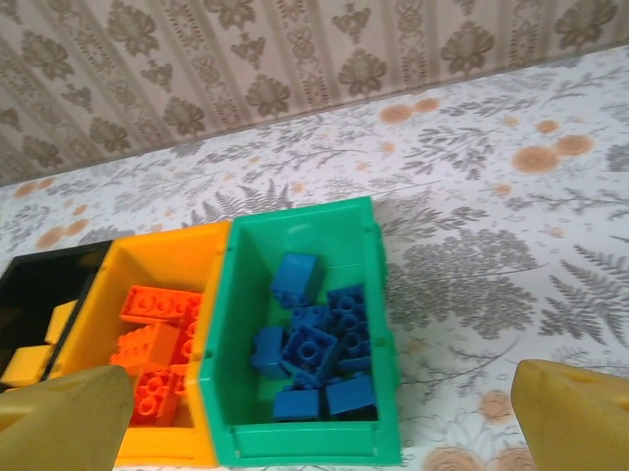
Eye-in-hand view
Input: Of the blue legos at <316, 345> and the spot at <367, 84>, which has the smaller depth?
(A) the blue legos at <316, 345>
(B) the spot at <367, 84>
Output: (A) the blue legos at <316, 345>
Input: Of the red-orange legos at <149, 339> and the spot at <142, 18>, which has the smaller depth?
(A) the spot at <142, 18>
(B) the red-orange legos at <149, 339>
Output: (B) the red-orange legos at <149, 339>
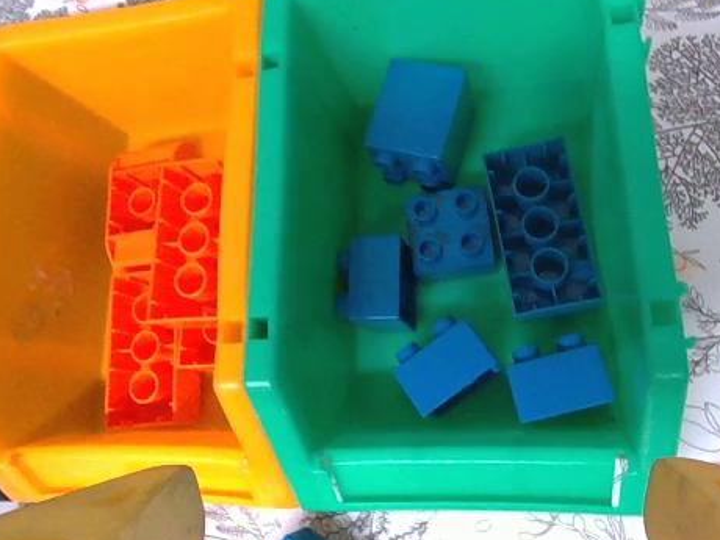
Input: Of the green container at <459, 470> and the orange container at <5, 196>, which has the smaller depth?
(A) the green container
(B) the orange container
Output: (A) the green container
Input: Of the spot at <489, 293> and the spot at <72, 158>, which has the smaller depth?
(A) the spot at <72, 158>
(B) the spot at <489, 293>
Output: (B) the spot at <489, 293>
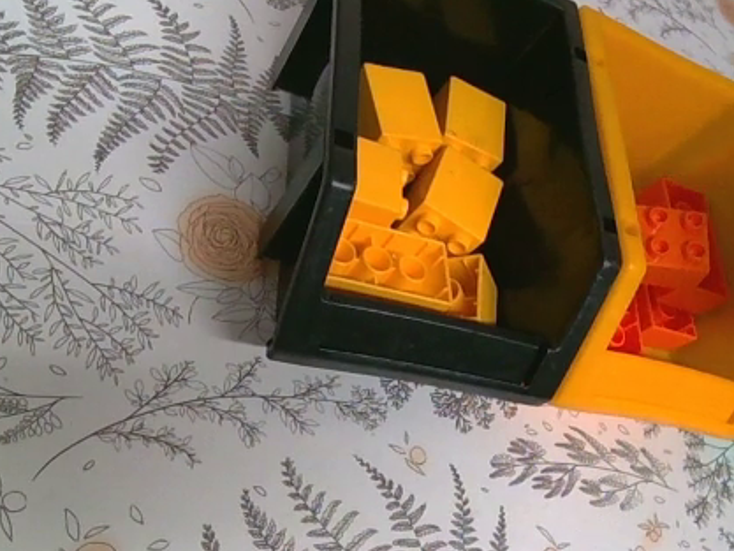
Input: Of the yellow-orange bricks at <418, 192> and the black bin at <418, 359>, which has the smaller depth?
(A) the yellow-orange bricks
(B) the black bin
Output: (B) the black bin
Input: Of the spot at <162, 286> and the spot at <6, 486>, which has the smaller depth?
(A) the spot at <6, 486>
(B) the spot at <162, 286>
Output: (A) the spot at <6, 486>
